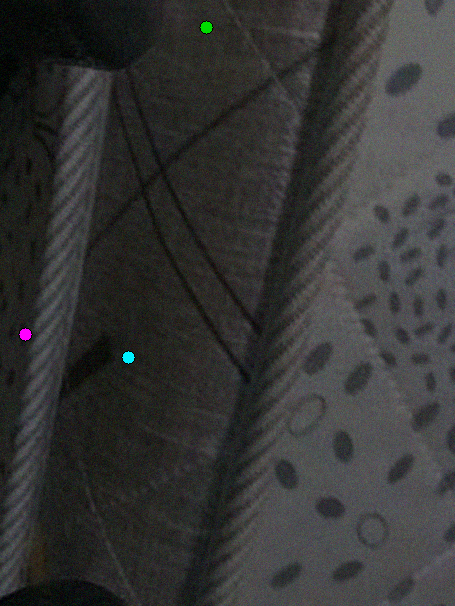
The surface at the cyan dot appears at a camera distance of twenty-one centimetres.
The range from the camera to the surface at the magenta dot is twenty-four centimetres.
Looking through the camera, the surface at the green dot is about nineteen centimetres away.
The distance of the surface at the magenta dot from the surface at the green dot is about eleven centimetres.
